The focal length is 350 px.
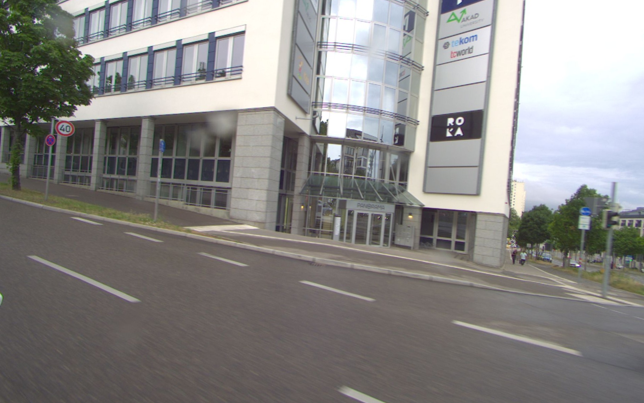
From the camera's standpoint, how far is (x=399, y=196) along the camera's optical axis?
24.0m

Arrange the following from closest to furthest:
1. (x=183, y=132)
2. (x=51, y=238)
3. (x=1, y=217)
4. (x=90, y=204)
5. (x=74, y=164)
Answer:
1. (x=51, y=238)
2. (x=1, y=217)
3. (x=90, y=204)
4. (x=183, y=132)
5. (x=74, y=164)

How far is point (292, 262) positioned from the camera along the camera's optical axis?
9.27 meters

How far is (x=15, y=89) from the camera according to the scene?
15137 millimetres

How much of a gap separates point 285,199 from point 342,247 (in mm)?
10753

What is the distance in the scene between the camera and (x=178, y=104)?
18.8 metres

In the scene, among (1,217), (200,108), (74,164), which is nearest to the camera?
(1,217)

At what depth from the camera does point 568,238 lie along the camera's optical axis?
141 ft

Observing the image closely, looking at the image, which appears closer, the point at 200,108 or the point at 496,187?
the point at 200,108

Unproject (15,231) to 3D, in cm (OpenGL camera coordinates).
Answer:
(-702, -67, -817)

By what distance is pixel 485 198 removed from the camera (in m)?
19.7

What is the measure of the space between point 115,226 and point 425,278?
9507mm

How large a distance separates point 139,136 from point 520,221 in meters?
77.0

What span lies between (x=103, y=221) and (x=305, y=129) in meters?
11.6

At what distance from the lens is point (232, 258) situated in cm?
851

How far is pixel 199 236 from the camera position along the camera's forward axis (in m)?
10.7

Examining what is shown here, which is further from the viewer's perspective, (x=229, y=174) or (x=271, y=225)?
(x=229, y=174)

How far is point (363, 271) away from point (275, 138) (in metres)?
8.39

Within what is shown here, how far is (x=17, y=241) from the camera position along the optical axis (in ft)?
23.1

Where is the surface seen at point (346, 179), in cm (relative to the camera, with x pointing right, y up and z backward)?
(158, 135, -2196)

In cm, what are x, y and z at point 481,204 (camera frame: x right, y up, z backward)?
(916, -16, -1979)

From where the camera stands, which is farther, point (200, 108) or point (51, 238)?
point (200, 108)

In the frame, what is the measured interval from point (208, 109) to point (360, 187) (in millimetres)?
9698
